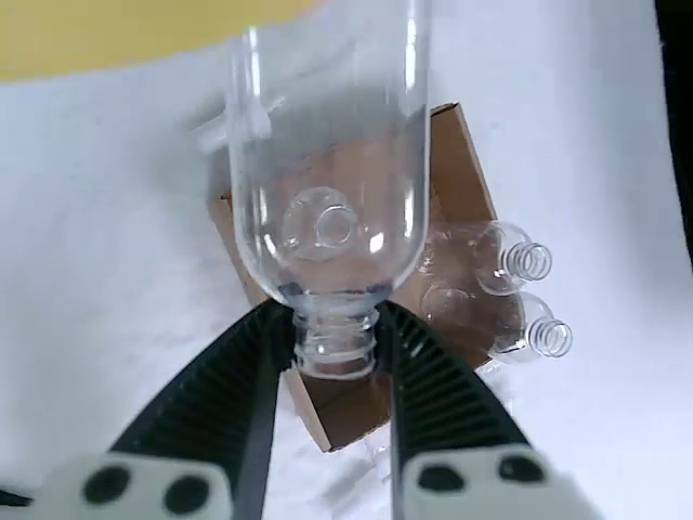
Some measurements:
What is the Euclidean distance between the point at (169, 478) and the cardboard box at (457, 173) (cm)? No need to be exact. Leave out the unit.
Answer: 26
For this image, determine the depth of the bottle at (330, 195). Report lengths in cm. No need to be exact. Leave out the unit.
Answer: 12
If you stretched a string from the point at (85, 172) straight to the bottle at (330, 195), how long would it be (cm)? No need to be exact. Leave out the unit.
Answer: 20
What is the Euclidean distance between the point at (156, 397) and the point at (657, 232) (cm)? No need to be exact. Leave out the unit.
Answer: 42
